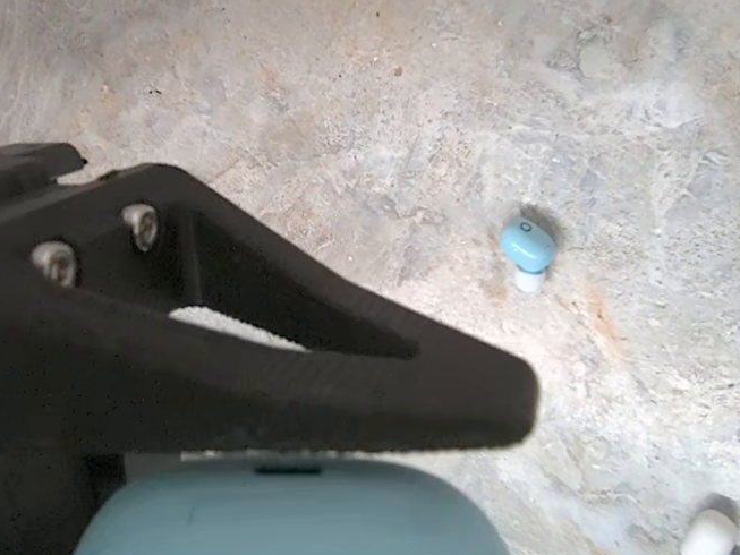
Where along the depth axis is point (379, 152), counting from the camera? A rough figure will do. 34 centimeters
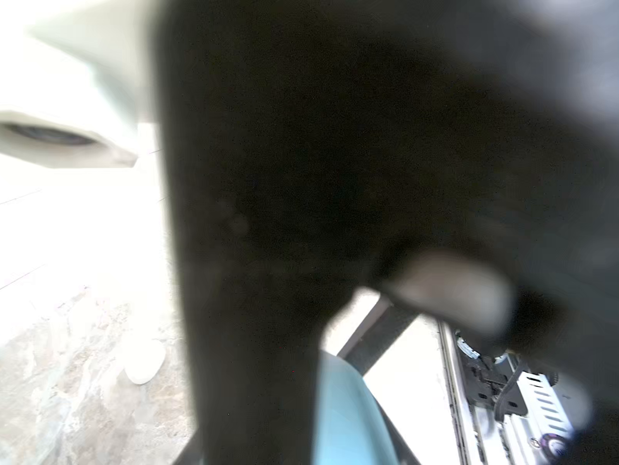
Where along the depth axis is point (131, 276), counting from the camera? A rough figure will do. 57 centimeters
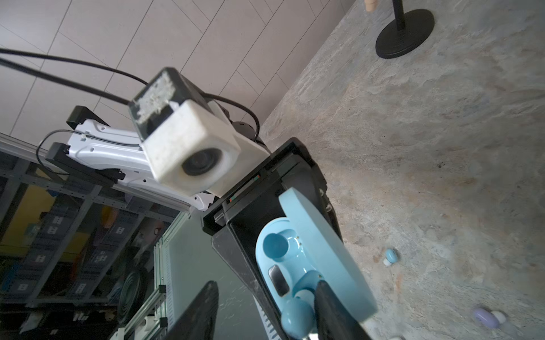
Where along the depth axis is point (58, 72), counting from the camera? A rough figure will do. 50 centimeters
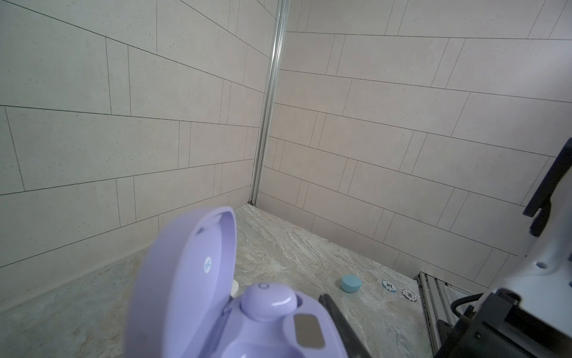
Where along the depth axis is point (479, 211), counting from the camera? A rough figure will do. 61 centimeters
